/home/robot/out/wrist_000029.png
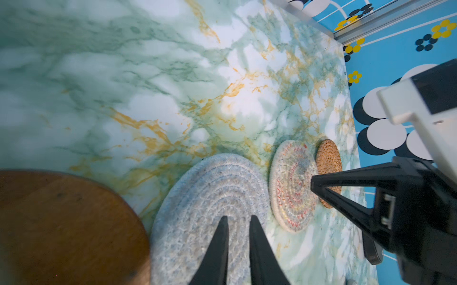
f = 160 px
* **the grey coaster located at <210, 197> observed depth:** 4.6 inches
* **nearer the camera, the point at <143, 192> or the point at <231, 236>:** The point at <143, 192>
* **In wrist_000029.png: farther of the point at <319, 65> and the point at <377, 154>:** The point at <377, 154>
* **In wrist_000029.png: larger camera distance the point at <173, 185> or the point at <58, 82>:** The point at <173, 185>
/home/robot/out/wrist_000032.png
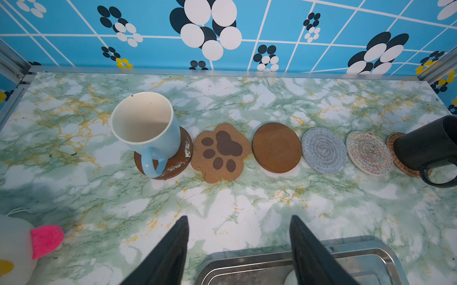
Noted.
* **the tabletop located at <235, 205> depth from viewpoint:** 12.0 inches
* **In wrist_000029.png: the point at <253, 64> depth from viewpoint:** 6.8 inches
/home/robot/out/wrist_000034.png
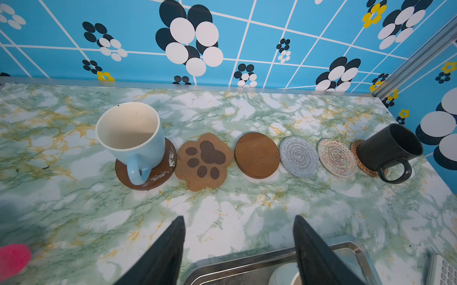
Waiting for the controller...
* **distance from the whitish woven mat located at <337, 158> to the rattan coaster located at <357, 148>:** 3.4 inches
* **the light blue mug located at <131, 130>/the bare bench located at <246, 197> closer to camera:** The light blue mug
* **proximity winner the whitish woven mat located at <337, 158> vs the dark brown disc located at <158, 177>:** The dark brown disc
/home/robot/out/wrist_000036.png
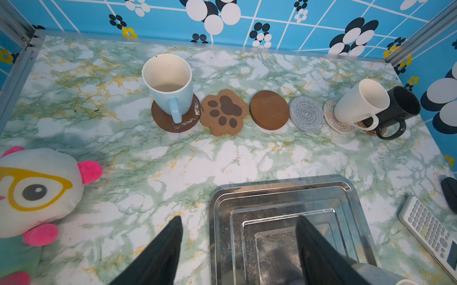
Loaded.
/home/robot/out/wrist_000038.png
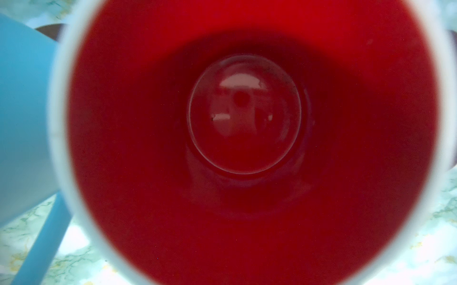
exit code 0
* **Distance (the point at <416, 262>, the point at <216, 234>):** 8.7 inches
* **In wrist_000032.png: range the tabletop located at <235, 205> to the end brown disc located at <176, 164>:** 5.4 inches
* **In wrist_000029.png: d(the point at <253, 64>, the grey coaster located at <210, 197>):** 5.2 inches
